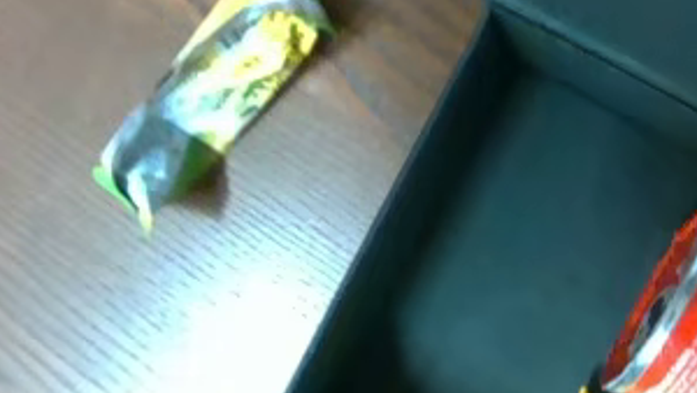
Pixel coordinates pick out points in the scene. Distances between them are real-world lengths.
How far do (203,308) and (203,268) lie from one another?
0.017m

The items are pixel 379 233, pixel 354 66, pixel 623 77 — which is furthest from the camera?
pixel 354 66

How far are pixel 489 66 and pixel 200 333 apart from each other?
171 mm

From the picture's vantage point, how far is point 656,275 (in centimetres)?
26.0

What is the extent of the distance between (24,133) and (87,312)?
3.28 inches

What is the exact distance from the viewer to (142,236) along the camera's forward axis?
335 millimetres

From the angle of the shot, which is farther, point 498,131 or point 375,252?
point 498,131

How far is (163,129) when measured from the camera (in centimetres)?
30.0

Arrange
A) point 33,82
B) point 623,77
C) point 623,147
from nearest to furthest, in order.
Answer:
point 623,77
point 623,147
point 33,82

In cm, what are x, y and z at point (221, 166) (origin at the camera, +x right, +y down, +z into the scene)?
(-5.1, -1.2, 32.3)

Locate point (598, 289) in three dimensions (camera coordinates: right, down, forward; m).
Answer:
(0.094, 0.035, 0.272)

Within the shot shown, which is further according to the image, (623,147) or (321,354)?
(623,147)

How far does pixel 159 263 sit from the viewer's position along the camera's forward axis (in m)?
0.333

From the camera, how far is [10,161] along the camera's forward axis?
356mm

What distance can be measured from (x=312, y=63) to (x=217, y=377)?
0.137 metres

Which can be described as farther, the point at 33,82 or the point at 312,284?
the point at 33,82

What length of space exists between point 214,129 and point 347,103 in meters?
0.053

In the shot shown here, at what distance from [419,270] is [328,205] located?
0.046 m

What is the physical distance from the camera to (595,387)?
0.270 metres

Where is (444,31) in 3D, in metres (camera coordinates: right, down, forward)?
(0.038, -0.064, 0.293)

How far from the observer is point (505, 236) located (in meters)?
0.283

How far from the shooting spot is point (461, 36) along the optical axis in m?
0.291

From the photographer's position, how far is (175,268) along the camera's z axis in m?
0.331
